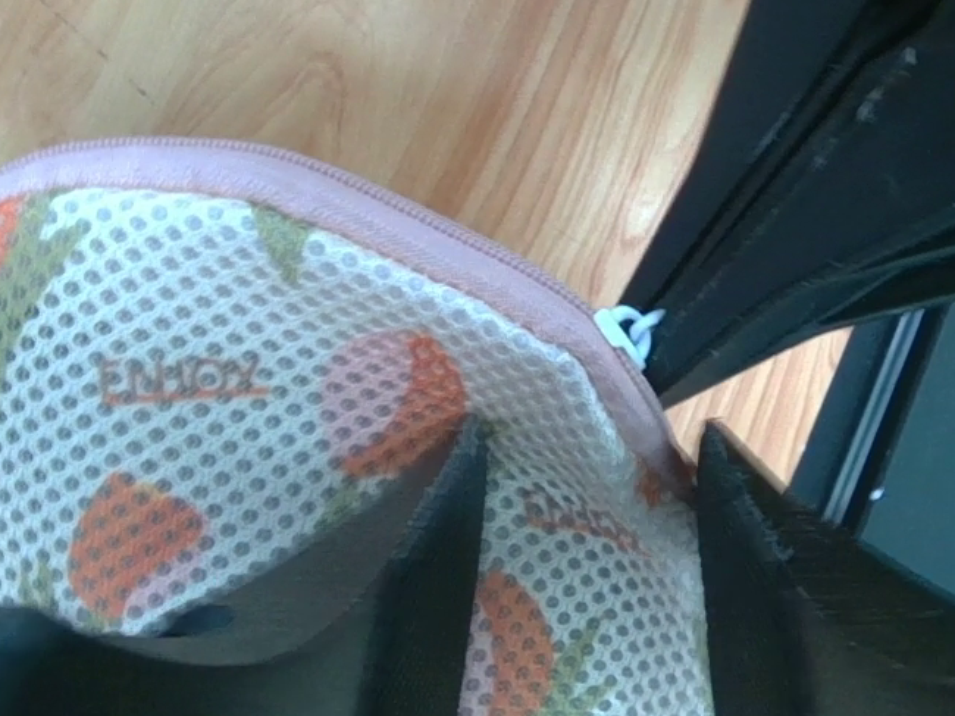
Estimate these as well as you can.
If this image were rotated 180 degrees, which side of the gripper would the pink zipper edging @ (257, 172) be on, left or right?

right

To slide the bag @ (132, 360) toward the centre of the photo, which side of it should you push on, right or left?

left

